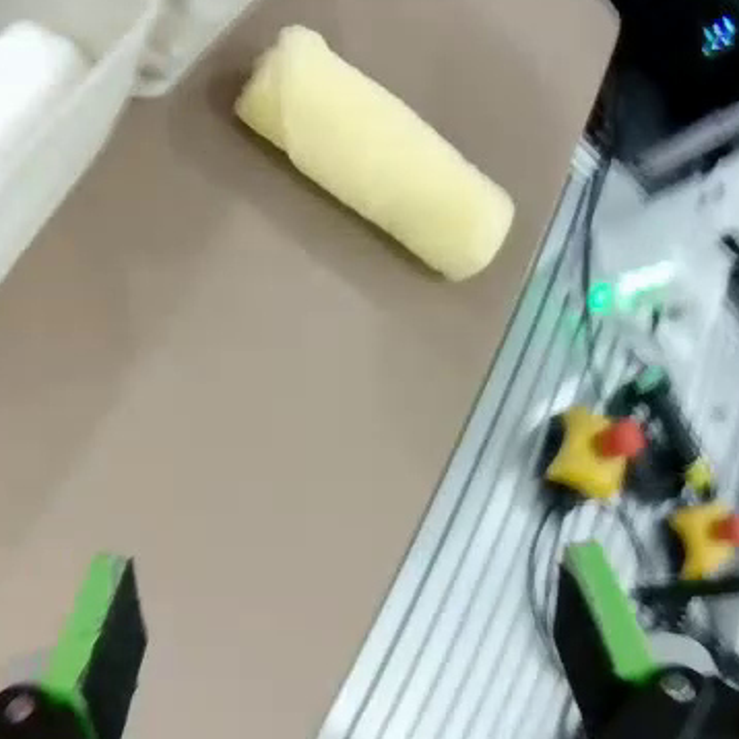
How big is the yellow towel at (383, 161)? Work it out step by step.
Physical size ≈ 21.3 cm
Edges: (258, 62), (497, 252)
Size in pixels = sqrt((497 - 258)^2 + (252 - 62)^2) = 305 px
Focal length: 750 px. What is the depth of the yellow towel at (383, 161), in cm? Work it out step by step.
Depth = focal length * physical size / size in pixels = 750 * 21.3 / 305 = 52.4 cm
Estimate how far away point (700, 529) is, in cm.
80.5
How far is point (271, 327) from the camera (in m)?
0.491
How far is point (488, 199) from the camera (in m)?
0.517
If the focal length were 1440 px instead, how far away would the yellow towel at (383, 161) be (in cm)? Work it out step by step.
Depth = focal length * physical size / size in pixels = 1440 * 21.3 / 305 = 100.6 cm
